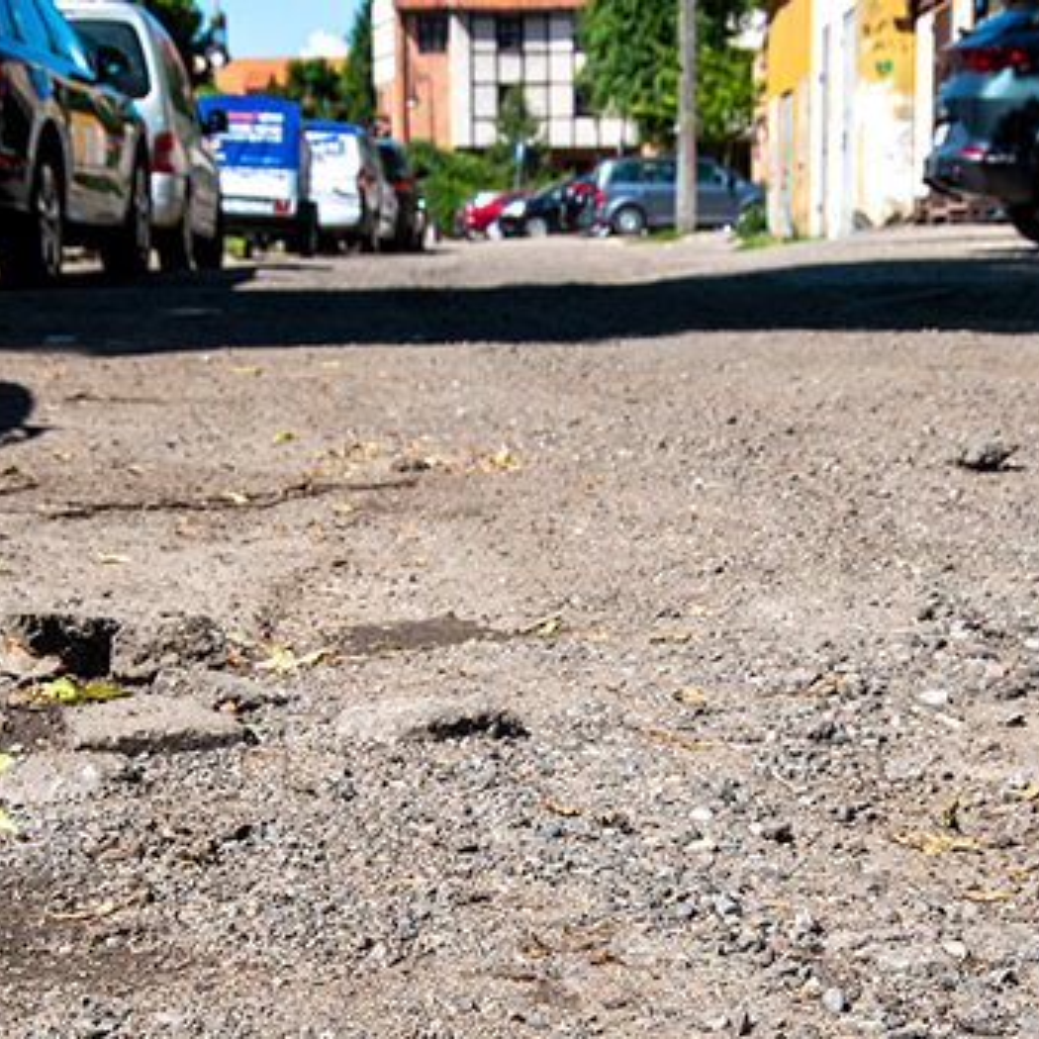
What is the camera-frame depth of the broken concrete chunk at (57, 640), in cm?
338.3
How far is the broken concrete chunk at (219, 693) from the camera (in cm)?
307.4
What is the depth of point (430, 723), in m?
2.844
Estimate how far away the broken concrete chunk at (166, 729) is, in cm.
282.0
